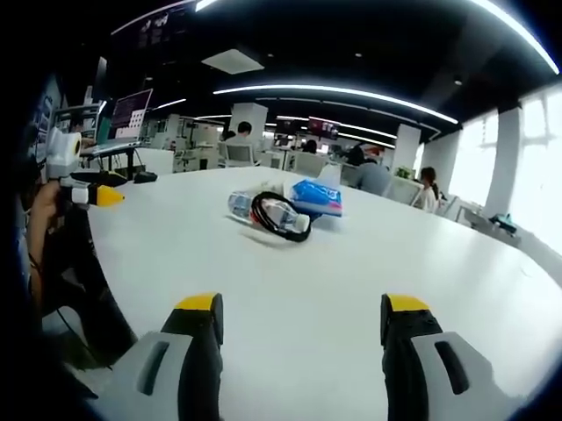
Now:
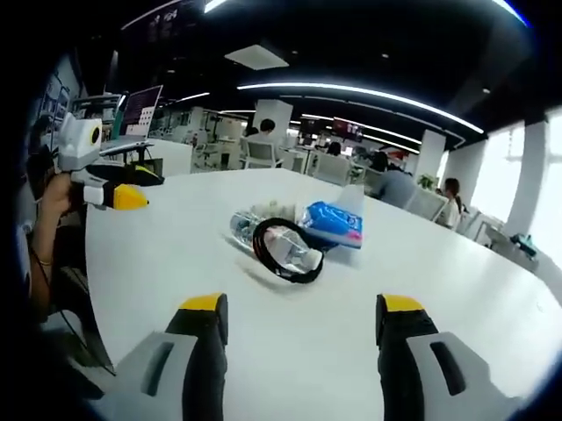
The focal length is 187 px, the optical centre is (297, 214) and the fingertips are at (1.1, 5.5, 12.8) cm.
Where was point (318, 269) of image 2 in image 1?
[307, 232]
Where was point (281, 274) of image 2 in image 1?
[278, 229]
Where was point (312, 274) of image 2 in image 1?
[303, 235]
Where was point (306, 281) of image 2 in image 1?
[298, 239]
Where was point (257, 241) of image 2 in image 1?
[255, 209]
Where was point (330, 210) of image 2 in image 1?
[313, 186]
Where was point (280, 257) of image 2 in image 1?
[276, 220]
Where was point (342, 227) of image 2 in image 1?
[323, 199]
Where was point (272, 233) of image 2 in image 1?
[267, 203]
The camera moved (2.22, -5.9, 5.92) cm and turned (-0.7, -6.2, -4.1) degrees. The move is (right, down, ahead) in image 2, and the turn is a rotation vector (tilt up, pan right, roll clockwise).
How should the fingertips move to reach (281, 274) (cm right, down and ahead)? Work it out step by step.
Match in image 1: (278, 229)
Lens distortion: small
Without the rotation = (278, 229) rotated by (0.7, 6.2, 4.1) degrees = (297, 226)
Parallax in y = 226 - 274 = -48 px
Pixels from centre = 226 - 214 = 12 px
Depth = (focal length * move down - pixels from centre * move ahead) / parallax = (187 * (-5.9) - 12 * 5.92) / (-48) = (-1103.3 - 71.04) / (-48) = -1174.34 / (-48) = 24.5 cm
Right of the camera: about -2.1 cm
Down from the camera: about 8.2 cm
Offset = (right, down, depth) - fingertips = (-2.1, 8.2, 24.5) - (1.1, 5.5, 12.8) = (-3.2, 2.7, 11.7) cm
Would the fingertips close on that exact spot? no
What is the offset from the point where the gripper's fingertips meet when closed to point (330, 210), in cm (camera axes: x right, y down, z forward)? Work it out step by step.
Match in image 1: (313, 186)
Lens distortion: small
Without the rotation = (313, 186) rotated by (0.7, 6.2, 4.1) degrees = (336, 185)
Parallax in y = 185 - 210 = -25 px
Pixels from centre = 185 - 214 = -29 px
Depth = (focal length * move down - pixels from centre * move ahead) / parallax = (187 * (-5.9) - (-29) * 5.92) / (-25) = (-1103.3 - (-171.68)) / (-25) = -931.62 / (-25) = 37.3 cm
Right of the camera: about 6.7 cm
Down from the camera: about -0.6 cm
Offset = (right, down, depth) - fingertips = (6.7, -0.6, 37.3) - (1.1, 5.5, 12.8) = (5.6, -6.1, 24.5) cm
Would the fingertips close on that exact spot? no
